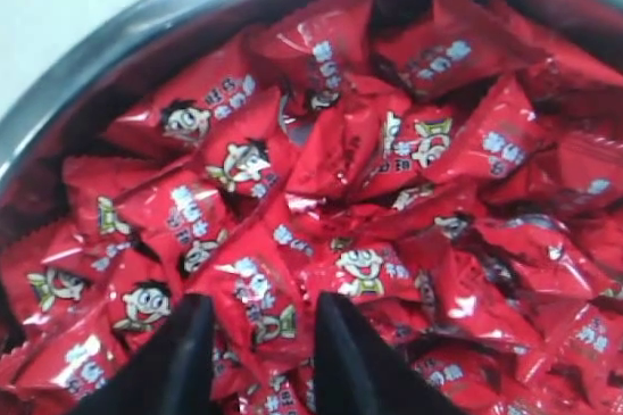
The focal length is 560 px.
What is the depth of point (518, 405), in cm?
16.6
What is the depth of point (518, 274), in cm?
14.1
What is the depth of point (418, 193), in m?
0.138
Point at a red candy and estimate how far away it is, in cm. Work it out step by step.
Pixel: (458, 47)
Opposite edges: (409, 87), (498, 20)
Size in the image = sqrt((498 - 409)**2 + (87 - 20)**2) = 111 px
Actual size ~ 2.6 cm
Distance from the camera = focal length * actual size / size in the image = 560 * 2.6 / 111 = 13.1 cm
